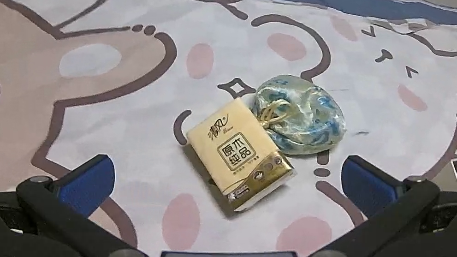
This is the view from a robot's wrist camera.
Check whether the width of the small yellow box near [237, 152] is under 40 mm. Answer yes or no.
no
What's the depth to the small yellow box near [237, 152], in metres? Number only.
0.257
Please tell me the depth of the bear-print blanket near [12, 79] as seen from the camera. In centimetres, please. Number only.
30.7
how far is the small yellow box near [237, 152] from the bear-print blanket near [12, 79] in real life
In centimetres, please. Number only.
24.3
